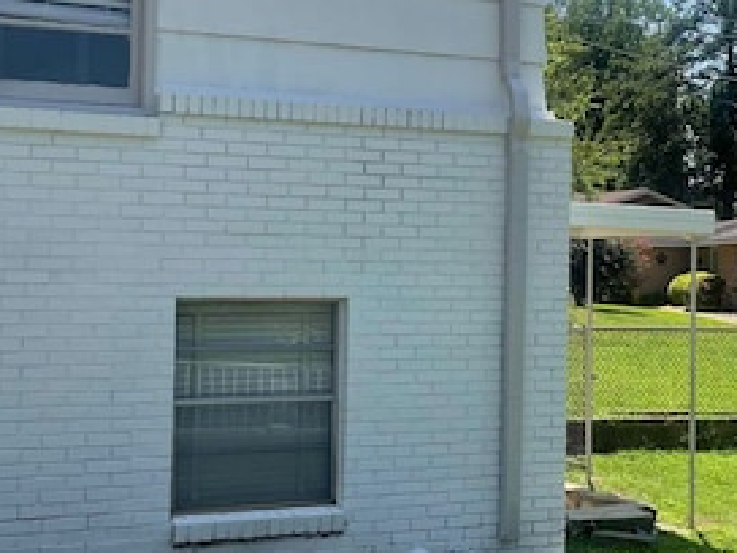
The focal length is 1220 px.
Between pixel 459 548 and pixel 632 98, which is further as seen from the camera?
pixel 632 98

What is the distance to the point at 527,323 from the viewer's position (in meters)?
6.81

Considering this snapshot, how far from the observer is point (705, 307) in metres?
35.3

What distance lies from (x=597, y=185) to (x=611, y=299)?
346 centimetres

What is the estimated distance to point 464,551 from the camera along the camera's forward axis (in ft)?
22.4

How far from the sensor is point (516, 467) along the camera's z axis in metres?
6.84

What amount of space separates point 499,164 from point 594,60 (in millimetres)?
50576

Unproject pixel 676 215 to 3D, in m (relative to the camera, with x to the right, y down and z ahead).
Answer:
(1.97, -0.39, 7.68)

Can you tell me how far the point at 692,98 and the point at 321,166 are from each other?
180ft

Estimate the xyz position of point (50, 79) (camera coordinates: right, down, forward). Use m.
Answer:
(-1.57, -0.98, 6.23)

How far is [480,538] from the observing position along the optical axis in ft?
22.5

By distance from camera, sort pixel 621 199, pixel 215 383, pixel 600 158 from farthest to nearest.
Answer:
pixel 621 199
pixel 600 158
pixel 215 383

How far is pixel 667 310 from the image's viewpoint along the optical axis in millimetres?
32682

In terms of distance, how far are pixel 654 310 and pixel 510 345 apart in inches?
1056

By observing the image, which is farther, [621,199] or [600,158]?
[621,199]

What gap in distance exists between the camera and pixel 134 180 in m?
6.24

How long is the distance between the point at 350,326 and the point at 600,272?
26.4 metres

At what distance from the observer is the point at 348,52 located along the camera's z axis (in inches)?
262

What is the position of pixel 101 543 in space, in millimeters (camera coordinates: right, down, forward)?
(-1288, 1296, 6204)

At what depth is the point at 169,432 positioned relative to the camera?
632 centimetres

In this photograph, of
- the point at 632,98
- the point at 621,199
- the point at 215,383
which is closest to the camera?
the point at 215,383

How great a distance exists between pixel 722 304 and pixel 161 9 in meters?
31.7

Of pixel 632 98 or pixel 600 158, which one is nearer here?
pixel 600 158
